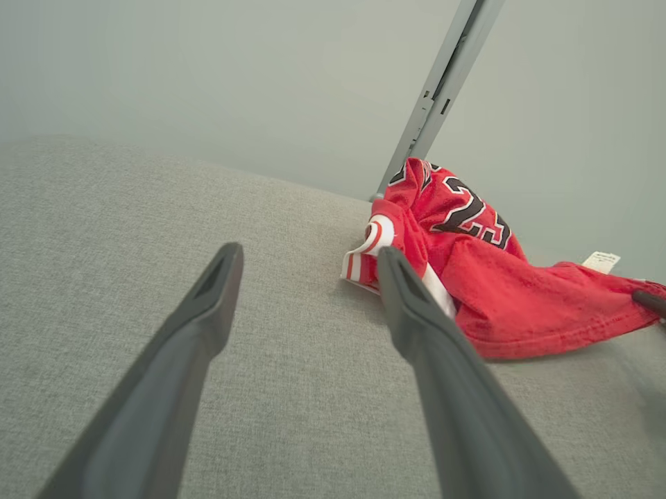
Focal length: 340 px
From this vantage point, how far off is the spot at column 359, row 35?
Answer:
677 mm.
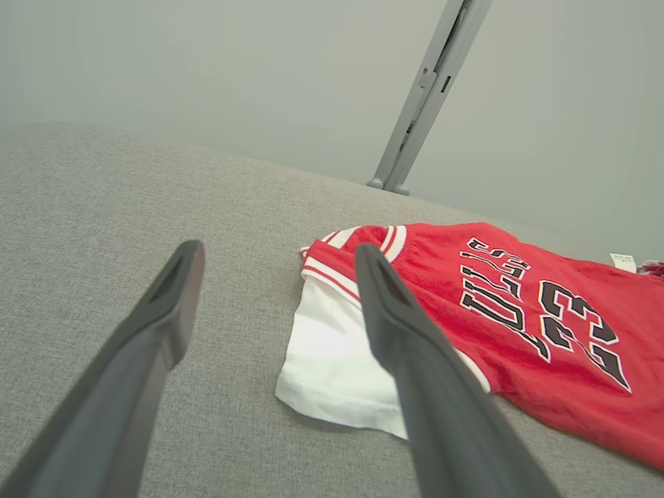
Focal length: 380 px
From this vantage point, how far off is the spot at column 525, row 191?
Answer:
1006 mm.
